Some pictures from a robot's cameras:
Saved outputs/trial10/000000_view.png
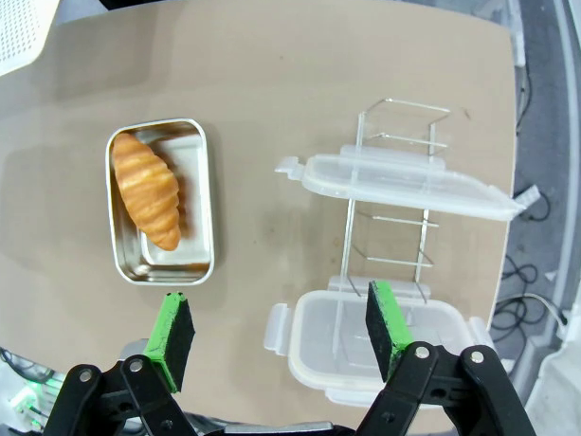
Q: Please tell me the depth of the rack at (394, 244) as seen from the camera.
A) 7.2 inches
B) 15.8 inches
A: B
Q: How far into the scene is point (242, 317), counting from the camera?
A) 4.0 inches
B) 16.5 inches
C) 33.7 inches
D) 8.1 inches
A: B
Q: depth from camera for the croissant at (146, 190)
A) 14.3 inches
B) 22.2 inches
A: A
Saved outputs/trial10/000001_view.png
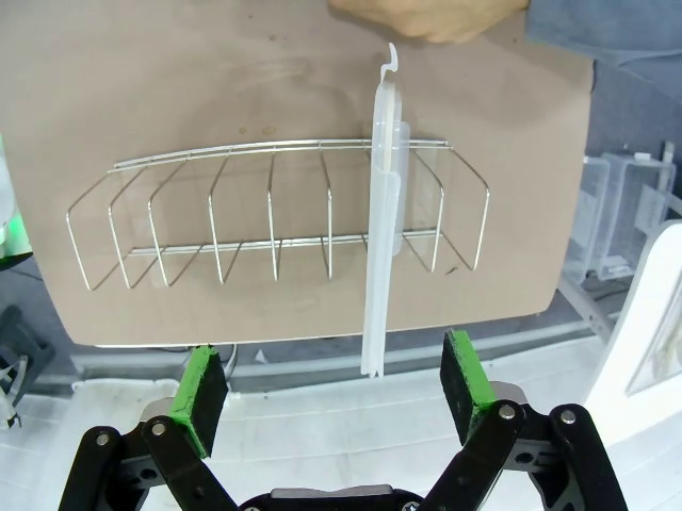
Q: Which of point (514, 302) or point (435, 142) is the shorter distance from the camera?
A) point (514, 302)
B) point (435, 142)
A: B
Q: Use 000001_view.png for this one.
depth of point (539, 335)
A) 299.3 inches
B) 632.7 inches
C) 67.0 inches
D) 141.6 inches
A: C
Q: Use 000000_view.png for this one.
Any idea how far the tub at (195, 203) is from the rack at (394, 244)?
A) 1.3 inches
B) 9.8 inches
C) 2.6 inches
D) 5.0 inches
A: B
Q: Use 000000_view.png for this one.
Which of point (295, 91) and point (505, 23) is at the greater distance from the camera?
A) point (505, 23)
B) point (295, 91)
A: A
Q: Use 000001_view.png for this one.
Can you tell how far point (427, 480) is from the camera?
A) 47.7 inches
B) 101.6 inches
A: A
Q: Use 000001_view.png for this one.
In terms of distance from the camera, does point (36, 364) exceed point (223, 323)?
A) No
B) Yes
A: B
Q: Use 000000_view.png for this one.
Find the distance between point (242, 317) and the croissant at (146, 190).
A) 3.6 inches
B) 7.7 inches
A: B
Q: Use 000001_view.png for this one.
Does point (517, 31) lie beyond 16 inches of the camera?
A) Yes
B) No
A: B
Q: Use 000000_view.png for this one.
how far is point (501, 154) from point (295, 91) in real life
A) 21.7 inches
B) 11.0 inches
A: B
